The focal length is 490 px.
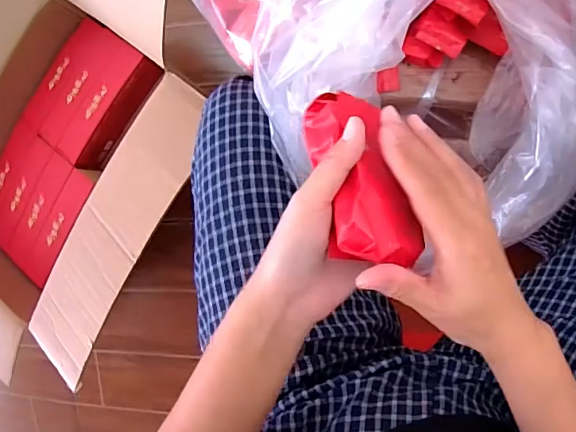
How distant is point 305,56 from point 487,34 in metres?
0.265

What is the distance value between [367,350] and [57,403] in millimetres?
963

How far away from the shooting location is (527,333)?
0.277m

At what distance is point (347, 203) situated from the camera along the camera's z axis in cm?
28.1

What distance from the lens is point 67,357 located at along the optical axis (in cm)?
75.4

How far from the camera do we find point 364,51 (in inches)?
14.96

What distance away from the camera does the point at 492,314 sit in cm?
27.2

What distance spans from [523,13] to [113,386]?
1.088m

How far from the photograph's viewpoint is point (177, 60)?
3.416 ft

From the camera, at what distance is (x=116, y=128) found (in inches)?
38.31

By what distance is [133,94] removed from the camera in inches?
36.82

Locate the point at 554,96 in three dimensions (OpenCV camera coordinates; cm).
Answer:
(23.8, -12.0, 39.9)

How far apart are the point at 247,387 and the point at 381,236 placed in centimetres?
13.1

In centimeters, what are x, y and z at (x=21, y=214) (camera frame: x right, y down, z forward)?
(-58.6, -2.6, 95.2)

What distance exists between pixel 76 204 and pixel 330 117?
0.783 meters

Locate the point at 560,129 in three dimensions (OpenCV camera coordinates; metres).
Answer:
(0.246, -0.089, 0.401)

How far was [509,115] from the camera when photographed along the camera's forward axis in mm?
501

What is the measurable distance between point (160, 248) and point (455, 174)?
0.941 metres
